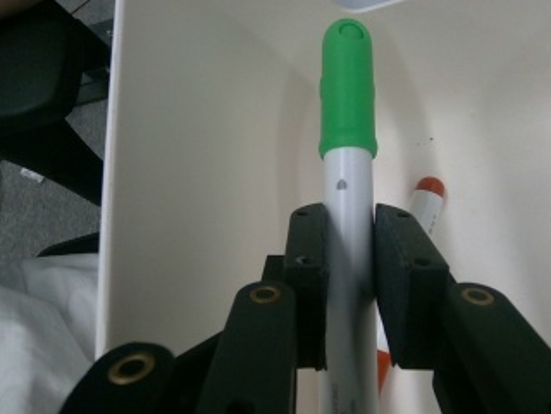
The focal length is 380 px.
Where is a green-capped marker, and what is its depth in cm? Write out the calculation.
Position in the image: (348, 87)
Endpoints: (320, 89), (372, 87)
Apparent size = √((372 − 320)² + (89 − 87)²) = 52 px
Physical size ≈ 1.6 cm
Distance from the camera = focal length × physical size ÷ apparent size = 380 × 1.6 ÷ 52 = 11.7 cm
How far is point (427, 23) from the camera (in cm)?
15.3
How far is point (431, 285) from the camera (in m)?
0.07
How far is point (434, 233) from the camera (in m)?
0.19
